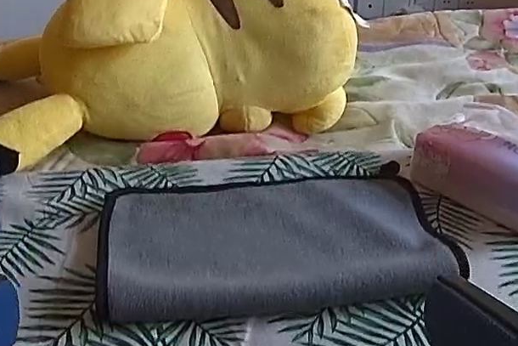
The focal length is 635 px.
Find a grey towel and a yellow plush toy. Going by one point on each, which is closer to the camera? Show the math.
Grey towel: pixel (270, 251), depth ~ 51.5 cm
Yellow plush toy: pixel (202, 49), depth ~ 72.4 cm
Comparison: 51.5 < 72.4
Answer: grey towel
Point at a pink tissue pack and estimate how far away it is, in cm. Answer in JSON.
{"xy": [495, 177], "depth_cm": 55.3}
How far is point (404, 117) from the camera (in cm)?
79.6
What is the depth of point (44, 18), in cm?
172.5
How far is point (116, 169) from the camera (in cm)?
64.4
